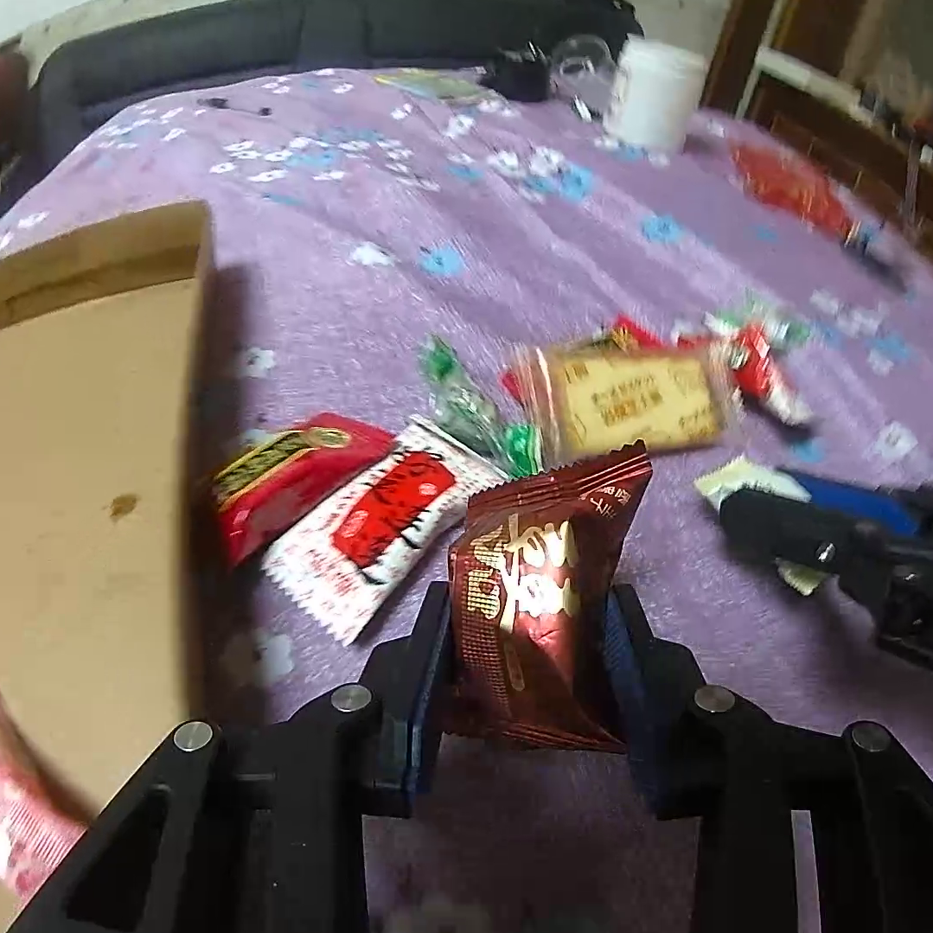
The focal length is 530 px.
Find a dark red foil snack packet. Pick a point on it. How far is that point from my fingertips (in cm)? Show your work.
Where the fingertips would meet: pixel (527, 613), depth ≈ 13.1 cm
Dark red foil snack packet: pixel (536, 600), depth ≈ 9.7 cm
Forward = object depth - fingertip depth = 9.7 - 13.1 = -3.4 cm
Right of the fingertips ≈ 0.2 cm
Down from the fingertips ≈ -1.1 cm
Distance = √(forward² + right² + down²) = √((-3.4)² + 0.2² + (-1.1)²) = 3.6 cm
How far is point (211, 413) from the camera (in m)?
0.168
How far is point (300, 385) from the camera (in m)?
0.184
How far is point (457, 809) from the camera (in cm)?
11.2
